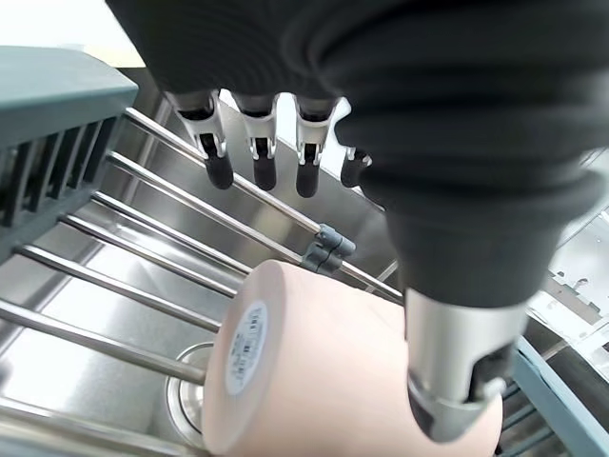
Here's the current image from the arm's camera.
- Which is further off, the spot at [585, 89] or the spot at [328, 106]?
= spot at [328, 106]
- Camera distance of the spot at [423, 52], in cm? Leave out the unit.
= 4.4
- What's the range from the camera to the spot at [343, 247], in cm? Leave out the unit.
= 25.6
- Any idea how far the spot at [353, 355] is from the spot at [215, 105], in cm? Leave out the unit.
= 11.9
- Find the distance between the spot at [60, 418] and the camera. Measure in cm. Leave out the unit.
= 11.0
